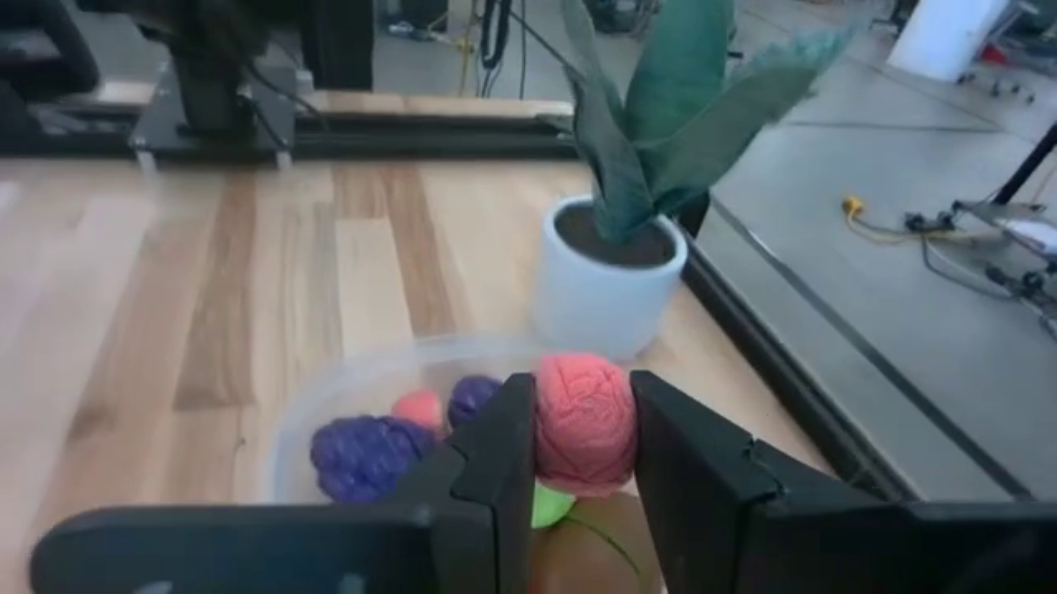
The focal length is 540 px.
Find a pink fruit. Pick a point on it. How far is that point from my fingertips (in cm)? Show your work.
Where the fingertips would meet: at (583, 392), depth ~ 10.9 cm
Pink fruit: at (582, 419), depth ~ 9.0 cm
Ahead = object depth - fingertip depth = 9.0 - 10.9 = -1.9 cm
Right of the fingertips ~ -0.2 cm
Down from the fingertips ~ 0.1 cm
Total distance = sqrt(ahead**2 + right**2 + down**2) = sqrt((-1.9)**2 + (-0.2)**2 + 0.1**2) = 1.9 cm
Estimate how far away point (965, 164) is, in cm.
351.1
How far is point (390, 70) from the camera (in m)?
3.00
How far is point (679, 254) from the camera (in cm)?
33.8
